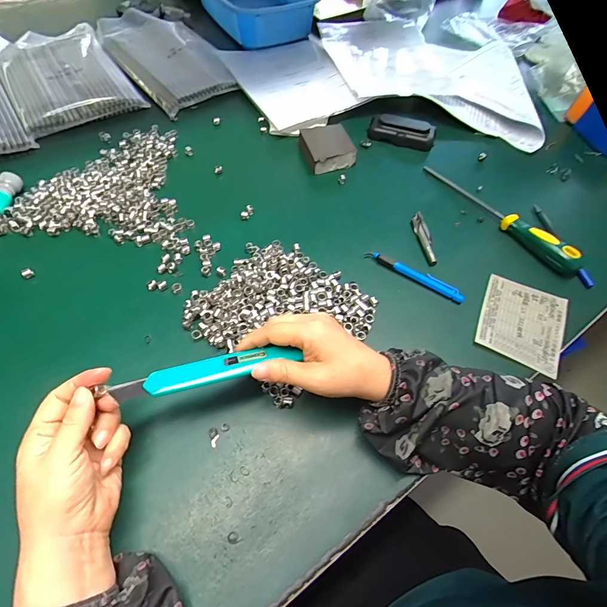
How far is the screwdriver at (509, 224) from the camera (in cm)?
47.2
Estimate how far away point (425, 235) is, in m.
0.448
